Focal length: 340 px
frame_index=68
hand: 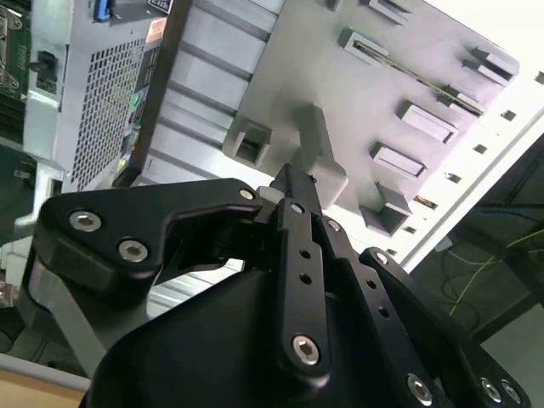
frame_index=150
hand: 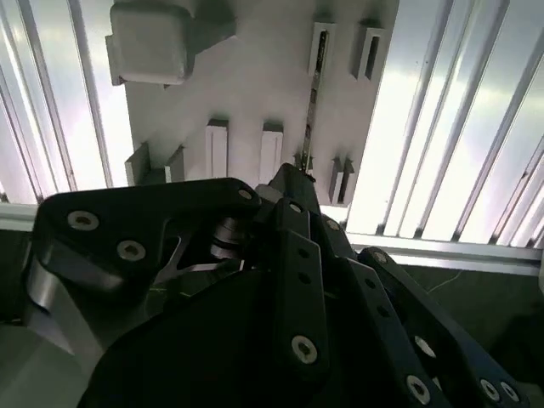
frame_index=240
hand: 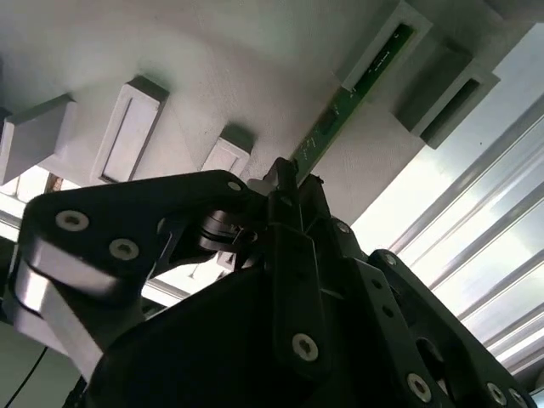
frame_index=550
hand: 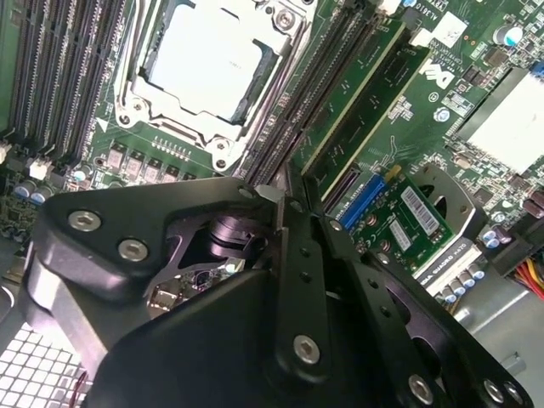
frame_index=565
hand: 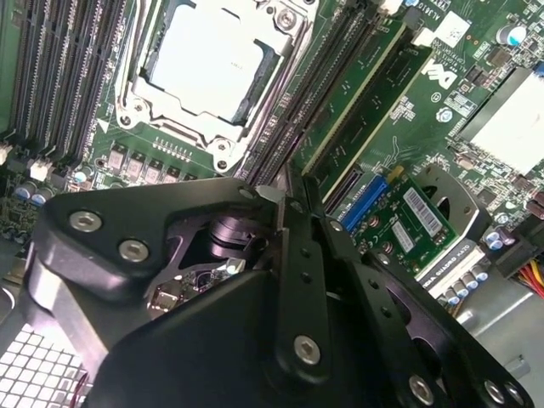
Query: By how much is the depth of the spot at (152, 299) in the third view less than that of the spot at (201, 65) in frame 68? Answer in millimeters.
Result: 78 mm
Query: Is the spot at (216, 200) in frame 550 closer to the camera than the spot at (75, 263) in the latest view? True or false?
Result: false
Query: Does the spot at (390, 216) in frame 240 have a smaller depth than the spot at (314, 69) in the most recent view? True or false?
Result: false
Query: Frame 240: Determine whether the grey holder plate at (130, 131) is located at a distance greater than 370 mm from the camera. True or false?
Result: false
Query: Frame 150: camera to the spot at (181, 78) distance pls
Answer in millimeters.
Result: 142 mm
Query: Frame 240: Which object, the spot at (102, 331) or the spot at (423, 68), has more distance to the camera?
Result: the spot at (423, 68)
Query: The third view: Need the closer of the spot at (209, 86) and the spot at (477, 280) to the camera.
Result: the spot at (209, 86)
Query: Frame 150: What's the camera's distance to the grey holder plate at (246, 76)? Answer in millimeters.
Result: 269 mm
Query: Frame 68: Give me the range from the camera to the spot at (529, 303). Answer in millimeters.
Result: 1573 mm
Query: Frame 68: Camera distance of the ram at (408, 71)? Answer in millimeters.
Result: 306 mm
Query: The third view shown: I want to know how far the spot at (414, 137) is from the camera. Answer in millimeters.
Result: 167 mm
